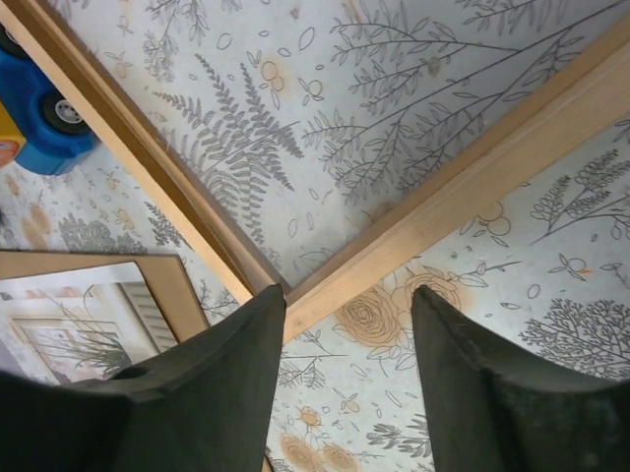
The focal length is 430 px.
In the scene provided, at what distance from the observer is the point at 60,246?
1.330ft

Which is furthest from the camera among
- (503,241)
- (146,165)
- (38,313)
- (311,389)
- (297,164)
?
(38,313)

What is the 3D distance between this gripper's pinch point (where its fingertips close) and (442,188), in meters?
0.05

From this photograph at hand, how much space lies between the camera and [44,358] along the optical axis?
0.61 m

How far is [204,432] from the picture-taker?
6.8 centimetres

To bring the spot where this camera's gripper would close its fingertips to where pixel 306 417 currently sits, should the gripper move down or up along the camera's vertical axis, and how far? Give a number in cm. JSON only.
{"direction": "down", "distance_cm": 10.7}

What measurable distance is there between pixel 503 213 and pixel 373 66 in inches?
2.90

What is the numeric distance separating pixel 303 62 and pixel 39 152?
18.5 cm

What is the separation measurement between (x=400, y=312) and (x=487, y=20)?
0.13 meters

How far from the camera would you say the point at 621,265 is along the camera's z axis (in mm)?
137

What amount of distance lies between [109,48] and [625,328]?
0.28 m

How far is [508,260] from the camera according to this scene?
16.0 cm

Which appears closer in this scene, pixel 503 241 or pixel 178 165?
pixel 503 241

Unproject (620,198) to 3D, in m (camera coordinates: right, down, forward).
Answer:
(0.098, -0.012, 0.129)

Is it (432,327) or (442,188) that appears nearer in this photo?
(432,327)

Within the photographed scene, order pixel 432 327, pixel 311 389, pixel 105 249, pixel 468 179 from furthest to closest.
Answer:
pixel 105 249 → pixel 311 389 → pixel 468 179 → pixel 432 327

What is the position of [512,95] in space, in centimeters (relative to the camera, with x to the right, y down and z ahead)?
(6.5, -4.6, 13.5)

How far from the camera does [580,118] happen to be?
0.11 m

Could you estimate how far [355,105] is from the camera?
170mm

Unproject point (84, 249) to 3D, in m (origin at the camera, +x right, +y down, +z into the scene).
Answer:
(-0.197, 0.012, 0.380)

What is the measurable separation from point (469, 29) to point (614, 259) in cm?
9.2

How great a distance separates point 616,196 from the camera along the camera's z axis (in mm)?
129

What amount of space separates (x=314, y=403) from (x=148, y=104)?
210 millimetres

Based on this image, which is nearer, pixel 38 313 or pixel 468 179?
pixel 468 179

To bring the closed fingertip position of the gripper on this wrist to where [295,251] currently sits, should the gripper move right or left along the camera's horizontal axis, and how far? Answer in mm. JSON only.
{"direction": "left", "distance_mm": 21}

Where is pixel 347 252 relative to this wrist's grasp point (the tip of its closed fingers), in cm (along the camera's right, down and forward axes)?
(0.4, -1.2, 4.8)

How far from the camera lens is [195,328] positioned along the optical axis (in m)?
0.32
